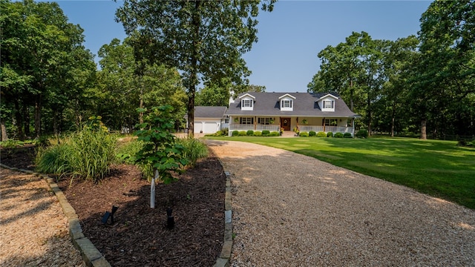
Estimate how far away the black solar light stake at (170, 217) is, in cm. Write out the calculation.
Edge pixels: (170, 208), (170, 229)
Actual span: about 28.7 cm
Span in the image = 229 - 208 = 21 px
Focal length: about 200 px
Distance from the camera = focal length * actual span / span in the image = 200 * 28.7 / 21 = 273.3 cm
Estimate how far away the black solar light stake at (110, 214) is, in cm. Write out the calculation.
Edge pixels: (112, 205), (107, 223)
Actual span: about 26.7 cm
Span in the image = sqrt((112 - 107)^2 + (223 - 205)^2) = 19 px
Distance from the camera = focal length * actual span / span in the image = 200 * 26.7 / 19 = 281.1 cm
